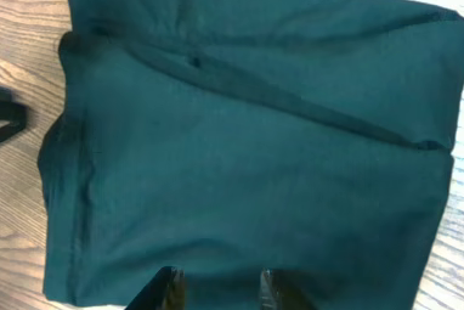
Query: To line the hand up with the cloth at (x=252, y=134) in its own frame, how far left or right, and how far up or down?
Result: right 0.022 m and down 0.044 m
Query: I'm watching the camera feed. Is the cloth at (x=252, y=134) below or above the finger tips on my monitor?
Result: above
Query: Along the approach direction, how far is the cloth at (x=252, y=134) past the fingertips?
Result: roughly 0.199 m
